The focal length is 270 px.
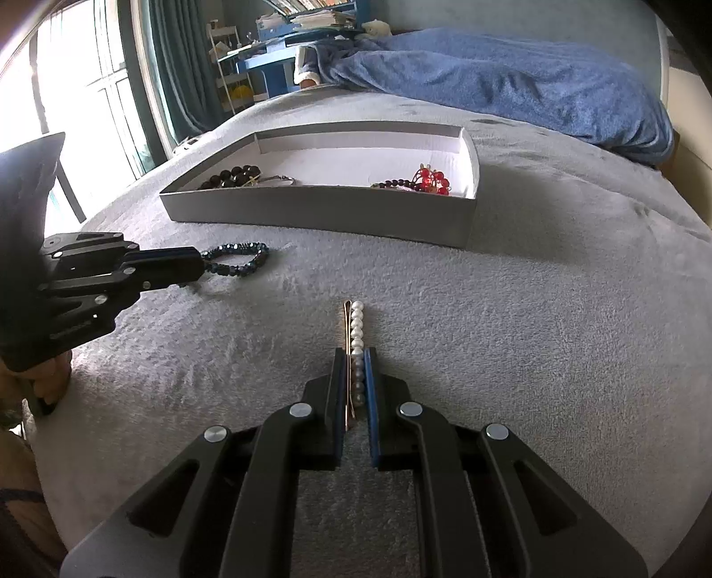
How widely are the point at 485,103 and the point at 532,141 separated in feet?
1.31

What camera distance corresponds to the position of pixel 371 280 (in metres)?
0.16

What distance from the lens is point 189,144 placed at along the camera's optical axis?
1.35 m

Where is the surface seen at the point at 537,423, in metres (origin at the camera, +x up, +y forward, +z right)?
(-0.057, 0.087, 0.077)

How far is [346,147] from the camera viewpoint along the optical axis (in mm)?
320

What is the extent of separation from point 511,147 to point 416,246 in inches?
12.68

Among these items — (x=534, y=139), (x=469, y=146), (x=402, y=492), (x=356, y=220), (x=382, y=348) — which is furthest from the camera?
(x=534, y=139)

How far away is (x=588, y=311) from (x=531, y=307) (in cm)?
4.4

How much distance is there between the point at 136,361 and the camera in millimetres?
123

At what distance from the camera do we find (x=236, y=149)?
0.32m

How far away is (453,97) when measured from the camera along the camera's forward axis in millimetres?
672

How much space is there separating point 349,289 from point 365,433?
79 millimetres

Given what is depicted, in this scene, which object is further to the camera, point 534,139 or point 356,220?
point 534,139

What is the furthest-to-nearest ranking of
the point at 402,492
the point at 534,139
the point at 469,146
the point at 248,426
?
1. the point at 534,139
2. the point at 469,146
3. the point at 248,426
4. the point at 402,492

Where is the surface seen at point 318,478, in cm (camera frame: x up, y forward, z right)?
(-7.1, 8.4, -1.4)

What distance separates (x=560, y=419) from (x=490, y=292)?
0.08 m

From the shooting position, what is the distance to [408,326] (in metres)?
0.13

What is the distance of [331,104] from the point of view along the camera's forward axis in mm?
623

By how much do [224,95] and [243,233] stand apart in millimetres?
2204

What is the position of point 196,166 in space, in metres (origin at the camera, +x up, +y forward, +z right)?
(0.147, 0.263, -0.189)

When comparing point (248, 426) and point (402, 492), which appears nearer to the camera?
point (402, 492)

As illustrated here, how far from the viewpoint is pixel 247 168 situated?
0.29 metres

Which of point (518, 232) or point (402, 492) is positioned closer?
point (402, 492)
